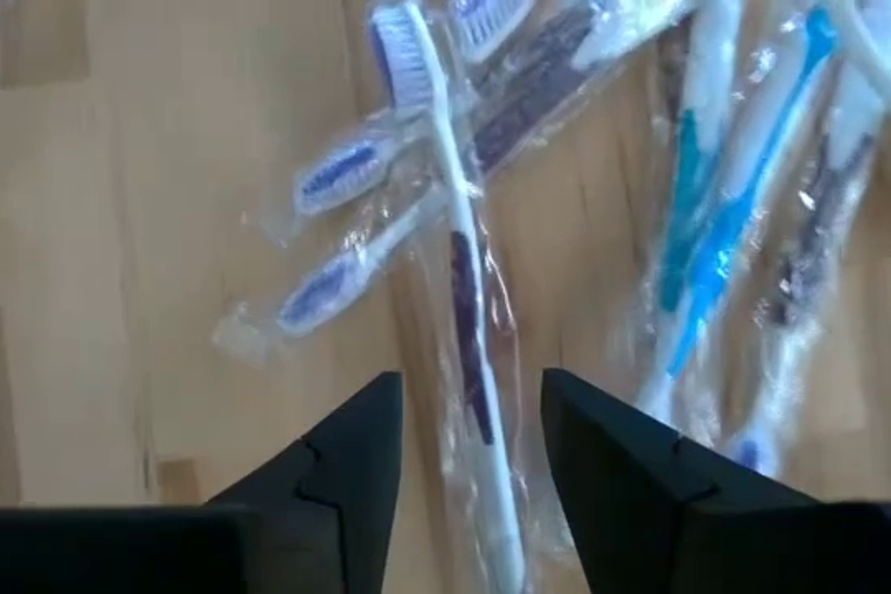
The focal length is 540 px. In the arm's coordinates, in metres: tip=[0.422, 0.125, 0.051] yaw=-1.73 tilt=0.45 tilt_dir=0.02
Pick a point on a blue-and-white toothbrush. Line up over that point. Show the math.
Blue-and-white toothbrush: at (707, 106)
Where the gripper would land: (479, 373)
Gap right in the image ~ 0.068 m
Gap up in the image ~ 0.080 m
Image right, in the arm's axes = (cos(yaw), sin(yaw)) = (cos(-1.73), sin(-1.73)) = (-0.159, -0.987)
Image up, in the arm's axes = (-sin(yaw), cos(yaw)) = (0.987, -0.159)
Move = gap right * image right + gap up * image up = 0.068 * (-0.159, -0.987) + 0.080 * (0.987, -0.159) = (0.068, -0.080) m
New position = tip + move = (0.422, 0.125) + (0.068, -0.080) = (0.490, 0.045) m
Distance to move = sqrt(0.068**2 + (-0.080)**2) = 0.105 m
Already lined up (within 0.02 m)? 0.105 >= 0.02, so no
